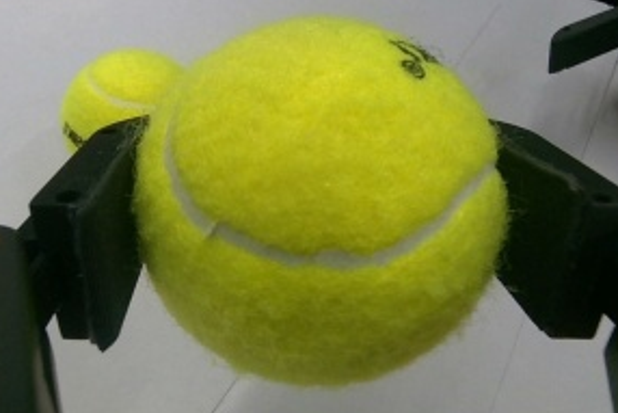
How wide must the gripper open to fit around the tennis ball at (318,204)? Answer: 67 millimetres
Say the depth of the tennis ball at (318,204). Answer: 74 millimetres
